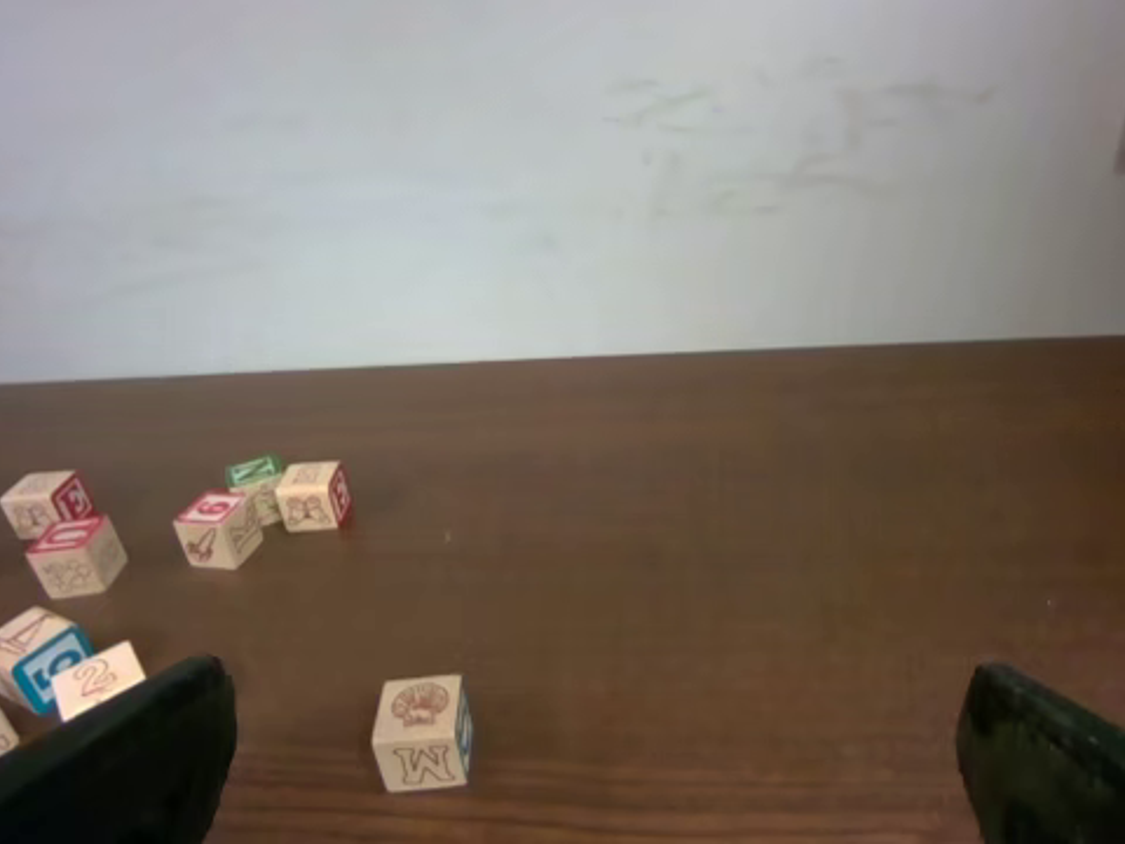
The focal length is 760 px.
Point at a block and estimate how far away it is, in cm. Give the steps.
Pixel: (425, 725)
Edges: (418, 678), (427, 787)
Span in pixels = √((427 - 418)² + (787 - 678)²) = 109 px
Real span ≈ 4.0 cm
Depth = focal length · real span / span in pixels = 760 · 4.0 / 109 = 27.9 cm
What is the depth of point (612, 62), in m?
0.53
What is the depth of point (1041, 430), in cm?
48.4
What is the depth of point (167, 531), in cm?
45.3
